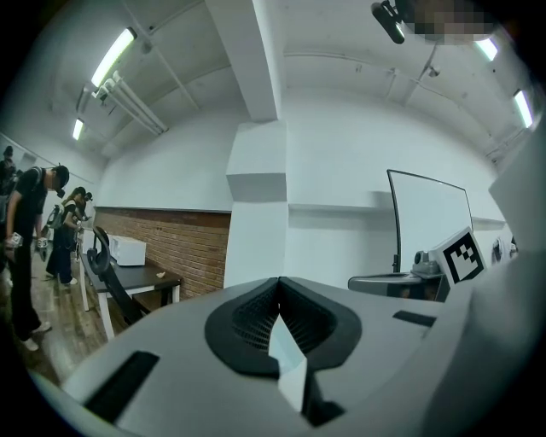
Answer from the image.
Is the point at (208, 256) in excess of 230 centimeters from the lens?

No

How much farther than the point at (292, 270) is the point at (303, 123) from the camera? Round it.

Approx. 14 centimeters

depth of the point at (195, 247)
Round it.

Approx. 112 centimeters

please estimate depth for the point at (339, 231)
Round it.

Approx. 96 centimeters

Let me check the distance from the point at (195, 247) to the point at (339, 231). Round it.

Approx. 131 centimeters

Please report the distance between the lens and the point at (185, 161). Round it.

Approx. 124 centimeters

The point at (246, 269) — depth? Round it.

Approx. 82 centimeters

